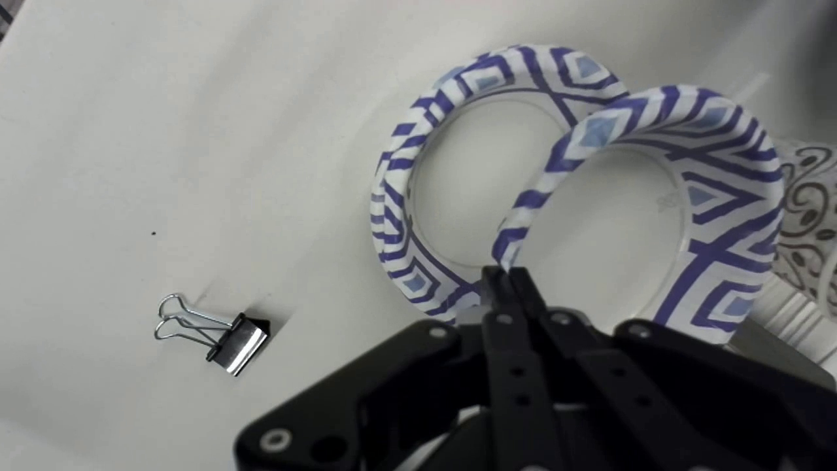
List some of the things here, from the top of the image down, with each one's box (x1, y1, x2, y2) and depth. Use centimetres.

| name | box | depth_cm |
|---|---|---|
| brown patterned paper cup | [773, 139, 837, 320] | 22.9 |
| black binder clip | [154, 294, 270, 376] | 26.6 |

